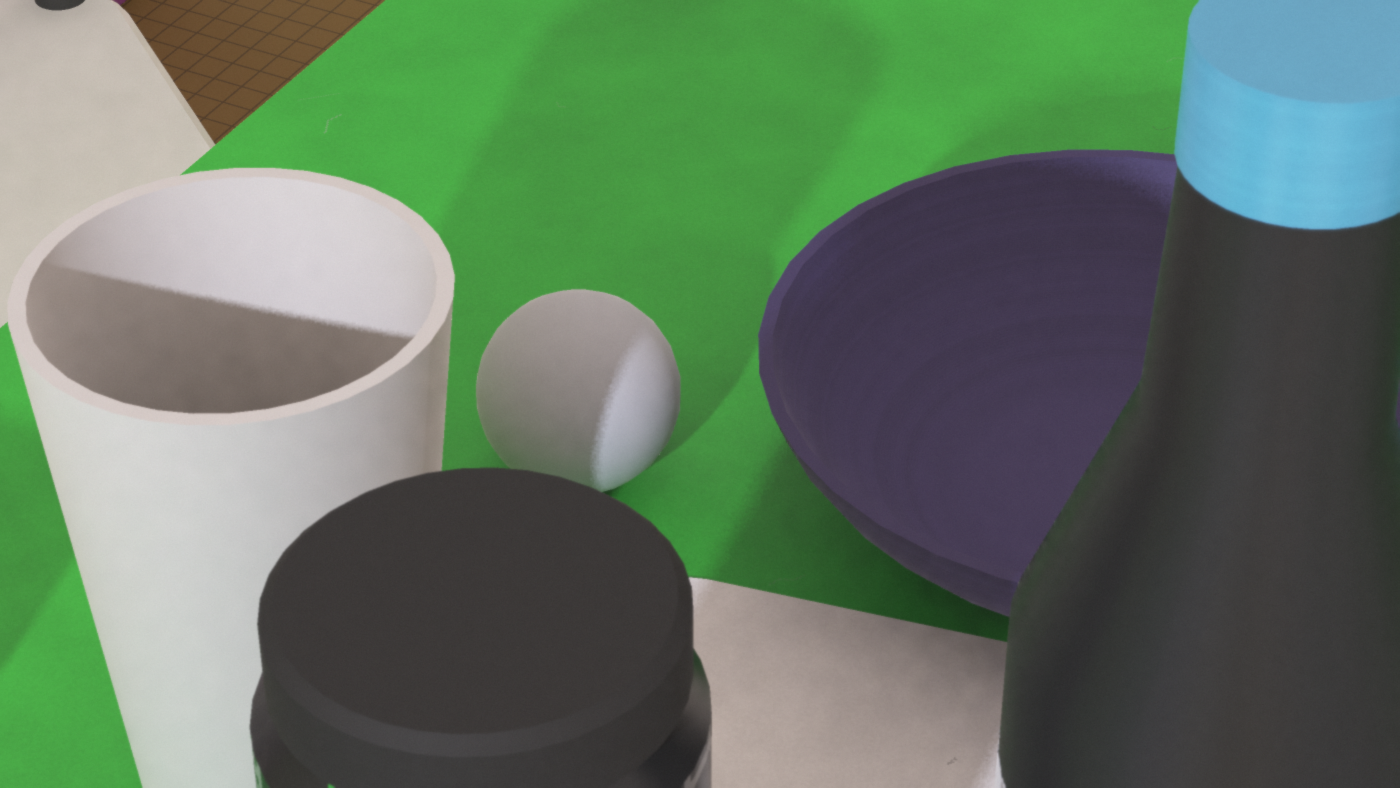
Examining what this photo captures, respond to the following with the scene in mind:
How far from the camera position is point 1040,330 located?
2.279 ft

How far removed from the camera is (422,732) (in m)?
0.39

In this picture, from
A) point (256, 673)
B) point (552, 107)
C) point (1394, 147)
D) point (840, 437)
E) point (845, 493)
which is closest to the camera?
point (1394, 147)

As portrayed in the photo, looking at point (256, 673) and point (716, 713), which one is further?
point (716, 713)

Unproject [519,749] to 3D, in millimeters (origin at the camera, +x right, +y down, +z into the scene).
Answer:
(-22, 44, 390)

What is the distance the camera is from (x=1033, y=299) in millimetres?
697

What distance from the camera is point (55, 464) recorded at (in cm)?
52.8

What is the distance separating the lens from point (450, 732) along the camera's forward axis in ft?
1.28

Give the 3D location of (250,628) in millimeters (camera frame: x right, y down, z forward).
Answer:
(-76, 40, 532)

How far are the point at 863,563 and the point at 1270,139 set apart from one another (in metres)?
0.30

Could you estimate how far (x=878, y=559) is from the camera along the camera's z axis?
0.65 meters

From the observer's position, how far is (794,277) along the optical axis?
0.66 m

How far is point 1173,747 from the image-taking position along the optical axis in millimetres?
398

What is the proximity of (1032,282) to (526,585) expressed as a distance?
30.6cm

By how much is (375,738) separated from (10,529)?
283 mm

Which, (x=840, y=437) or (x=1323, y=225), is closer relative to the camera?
(x=1323, y=225)

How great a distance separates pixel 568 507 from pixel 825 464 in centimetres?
21.5
